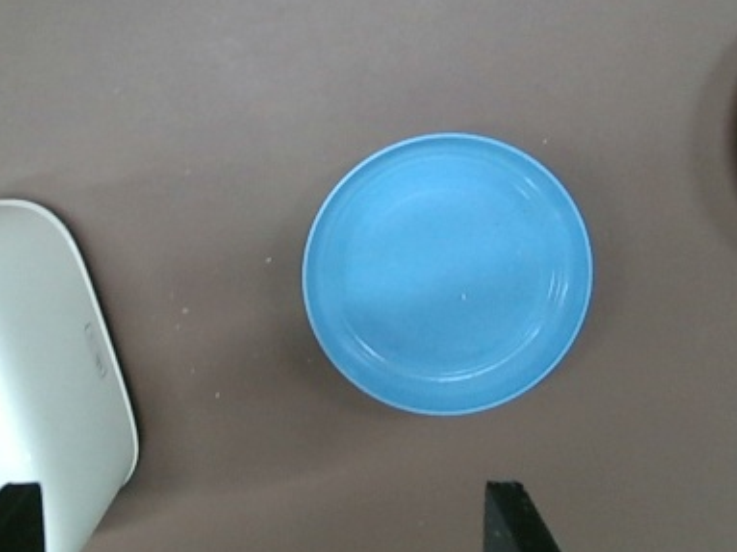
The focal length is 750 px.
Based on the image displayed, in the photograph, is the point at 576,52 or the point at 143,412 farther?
the point at 143,412

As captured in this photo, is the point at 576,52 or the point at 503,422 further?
the point at 503,422

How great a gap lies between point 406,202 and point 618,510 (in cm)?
28.7

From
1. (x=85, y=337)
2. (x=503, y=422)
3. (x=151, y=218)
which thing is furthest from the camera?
(x=503, y=422)

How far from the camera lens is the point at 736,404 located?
0.575m

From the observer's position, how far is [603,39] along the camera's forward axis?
0.510 metres

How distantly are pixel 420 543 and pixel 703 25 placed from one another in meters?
0.427

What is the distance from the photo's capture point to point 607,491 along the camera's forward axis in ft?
1.927

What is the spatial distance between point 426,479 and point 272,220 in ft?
0.750

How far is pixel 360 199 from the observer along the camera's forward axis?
1.697 ft

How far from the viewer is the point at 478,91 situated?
51.5cm

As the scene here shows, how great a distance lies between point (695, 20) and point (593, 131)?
0.100m

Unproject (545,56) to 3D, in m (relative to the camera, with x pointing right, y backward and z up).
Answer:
(0.121, -0.511, 0.151)

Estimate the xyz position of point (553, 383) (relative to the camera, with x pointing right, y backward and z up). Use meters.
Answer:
(0.134, -0.566, -0.078)

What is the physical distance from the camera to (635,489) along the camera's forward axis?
0.588m

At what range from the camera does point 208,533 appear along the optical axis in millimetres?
584

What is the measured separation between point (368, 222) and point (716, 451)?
0.313 metres

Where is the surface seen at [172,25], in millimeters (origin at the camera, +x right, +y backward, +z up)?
(-136, -495, 173)

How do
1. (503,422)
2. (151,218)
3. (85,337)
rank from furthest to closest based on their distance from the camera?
(503,422) → (151,218) → (85,337)

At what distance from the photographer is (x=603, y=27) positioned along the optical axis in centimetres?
50.8

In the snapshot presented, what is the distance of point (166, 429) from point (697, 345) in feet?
1.301

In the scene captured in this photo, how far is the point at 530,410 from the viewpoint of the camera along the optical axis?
0.571 meters
